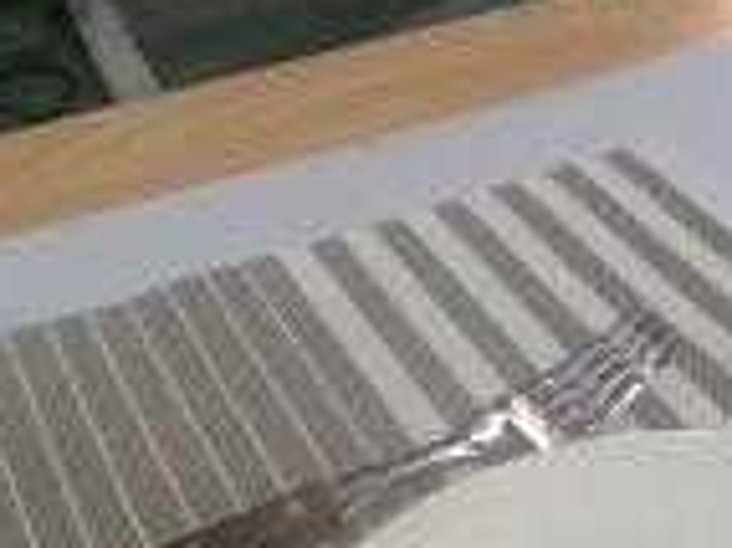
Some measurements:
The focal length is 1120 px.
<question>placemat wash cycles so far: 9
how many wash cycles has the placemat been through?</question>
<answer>9 wash cycles</answer>
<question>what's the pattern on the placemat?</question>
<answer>It has grey-brown and whitish stripes, some packed close together and others spaced wider.</answer>
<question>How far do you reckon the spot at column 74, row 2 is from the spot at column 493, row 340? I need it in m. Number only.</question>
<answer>1.508</answer>
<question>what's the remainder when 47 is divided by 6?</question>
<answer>The remainder is 5, since 6 times 7 is 42.</answer>
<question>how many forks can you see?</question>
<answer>just one</answer>
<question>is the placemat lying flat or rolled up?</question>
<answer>lying flat</answer>
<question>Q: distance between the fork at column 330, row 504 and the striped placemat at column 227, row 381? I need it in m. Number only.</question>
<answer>0.057</answer>
